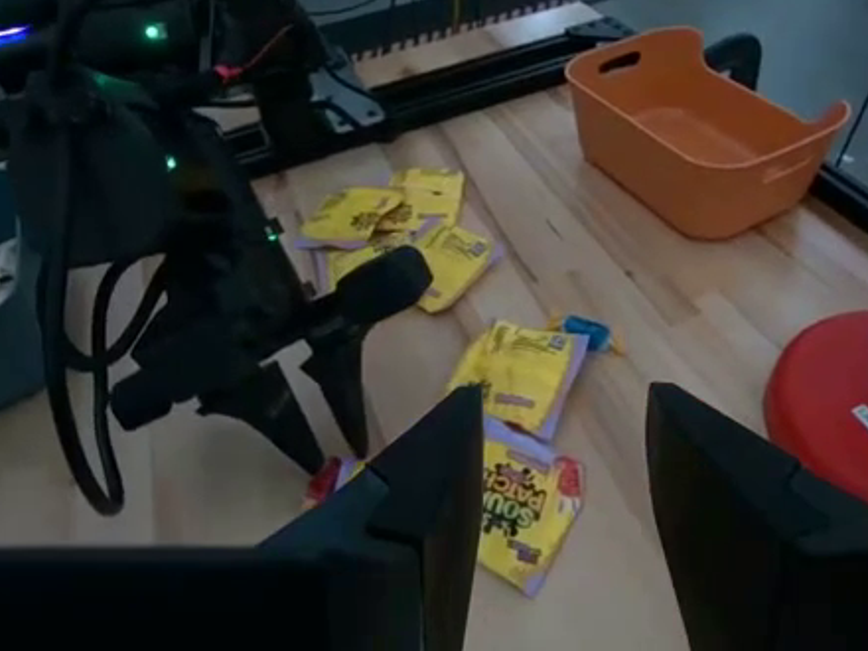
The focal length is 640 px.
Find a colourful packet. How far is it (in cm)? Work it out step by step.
Location: (533, 480)
Endpoints: (528, 594), (533, 440)
Size in pixels = √((533 − 528)² + (594 − 440)²) = 154 px
Real size ≈ 8.1 cm
Depth = focal length × real size ÷ size in pixels = 640 × 8.1 ÷ 154 = 33.7 cm
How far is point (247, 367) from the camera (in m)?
0.31
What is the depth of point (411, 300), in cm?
32.7
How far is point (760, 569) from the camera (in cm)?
6.4
